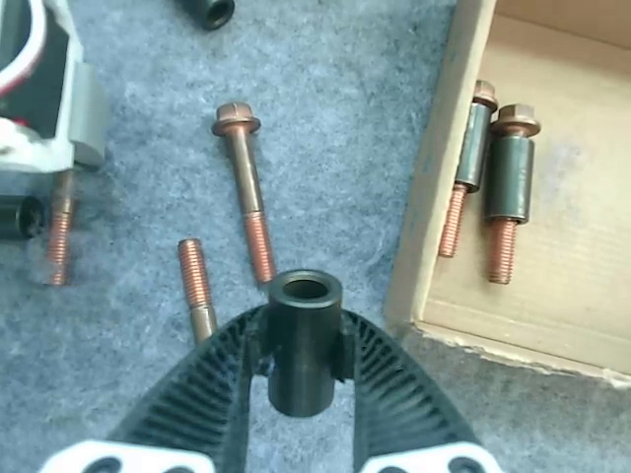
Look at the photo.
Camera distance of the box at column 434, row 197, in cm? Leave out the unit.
14.7

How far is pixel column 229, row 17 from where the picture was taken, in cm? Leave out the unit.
20.0

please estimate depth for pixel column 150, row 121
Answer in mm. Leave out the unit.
194

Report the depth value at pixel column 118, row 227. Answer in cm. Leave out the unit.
18.8

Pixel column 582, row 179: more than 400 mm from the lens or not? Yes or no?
No.

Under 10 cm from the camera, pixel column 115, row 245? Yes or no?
No.

